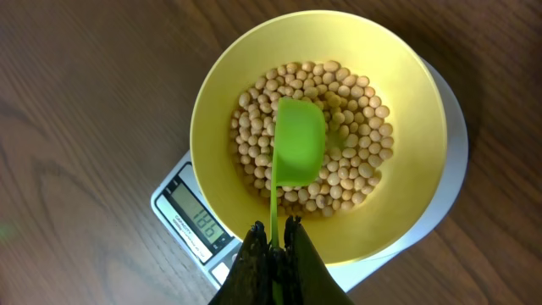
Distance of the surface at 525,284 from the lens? 179 millimeters
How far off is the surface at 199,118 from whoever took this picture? 144 millimeters
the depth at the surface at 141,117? 245 millimeters
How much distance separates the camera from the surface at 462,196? 186 millimeters
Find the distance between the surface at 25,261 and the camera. 291 millimeters
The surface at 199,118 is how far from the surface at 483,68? 185 millimeters
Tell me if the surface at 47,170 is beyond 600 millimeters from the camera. no
